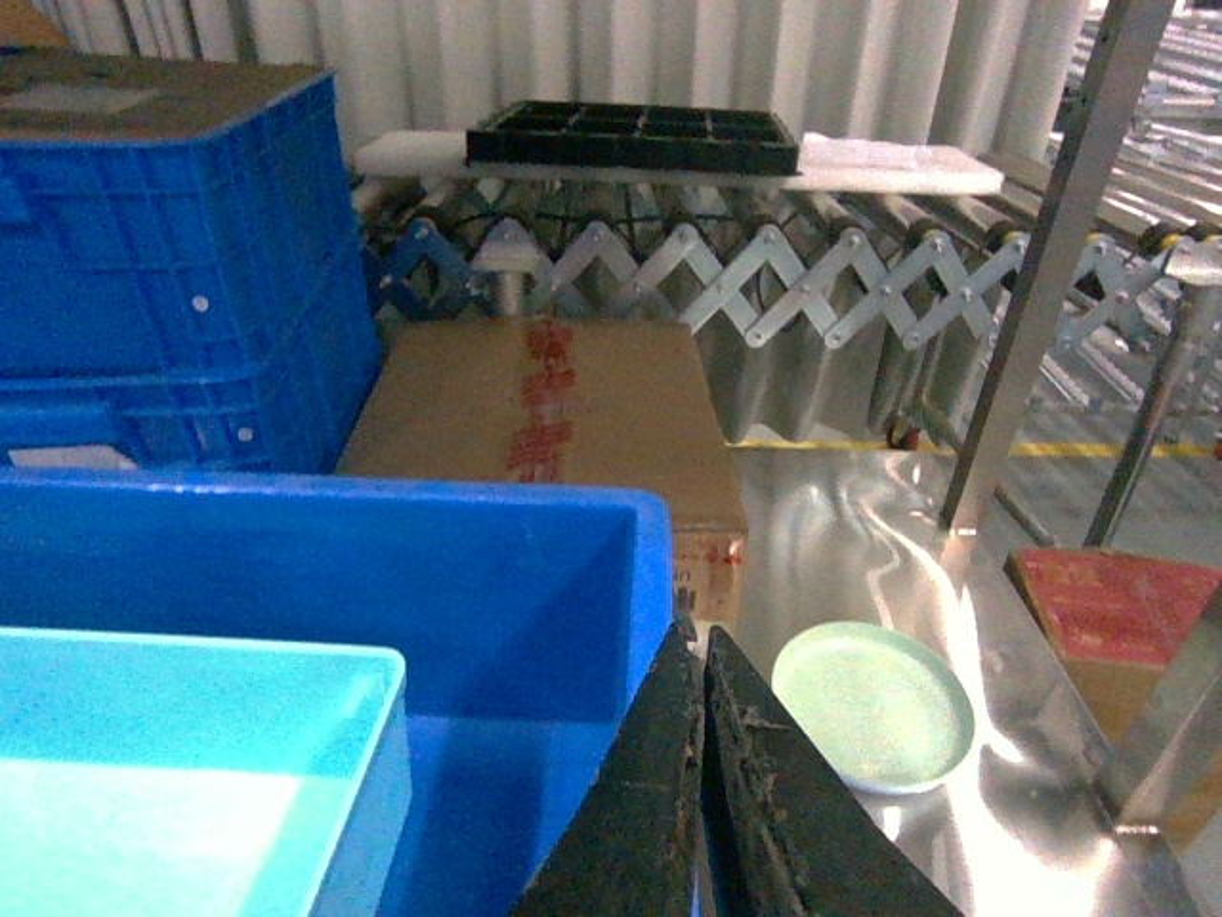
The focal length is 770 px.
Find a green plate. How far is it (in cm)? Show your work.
Pixel: (875, 707)
Opposite edges: (818, 627), (942, 779)
Apparent span = √((942 − 818)² + (779 − 627)²) = 196 px
Real span ≈ 18.1 cm
Distance = focal length × real span / apparent span = 770 × 18.1 / 196 = 71.1 cm
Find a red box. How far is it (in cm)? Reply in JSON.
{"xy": [1116, 604], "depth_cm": 92.8}
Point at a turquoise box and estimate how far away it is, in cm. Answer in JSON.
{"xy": [172, 765], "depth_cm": 44.0}
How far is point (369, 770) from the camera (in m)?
0.339
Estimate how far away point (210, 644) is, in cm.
38.6
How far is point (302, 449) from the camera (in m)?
0.664
